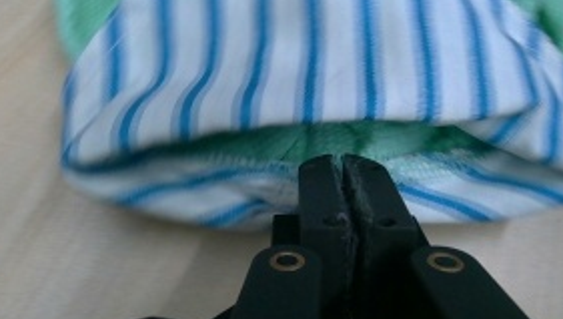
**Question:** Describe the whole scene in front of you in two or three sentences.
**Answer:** A piece of white fabric with blue stripes lies on a pale, wood-like surface, with green material showing inside its opening and at the upper corners. My black gripper's jaws reach in from the bottom and are at the edge of the fabric's opening.

**Question:** the depth at point (549, 217) (meters)? Round it. Return JSON.
**Answer:** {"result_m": 0.13}

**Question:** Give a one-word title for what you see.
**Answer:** Fabric

**Question:** What's the camera's distance to point (87, 113) (meters)? Round it. Return JSON.
**Answer:** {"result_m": 0.12}

**Question:** what depth is the point at (327, 137) at
(in meters) Round it. Return JSON.
**Answer:** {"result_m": 0.11}

**Question:** Guess how far point (193, 189) is from the lens. (in meters) Round it. Return JSON.
**Answer:** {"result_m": 0.12}

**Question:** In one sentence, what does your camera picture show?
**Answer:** It shows my black gripper at the open edge of a blue-and-white striped cloth with green material inside, resting on a light surface.

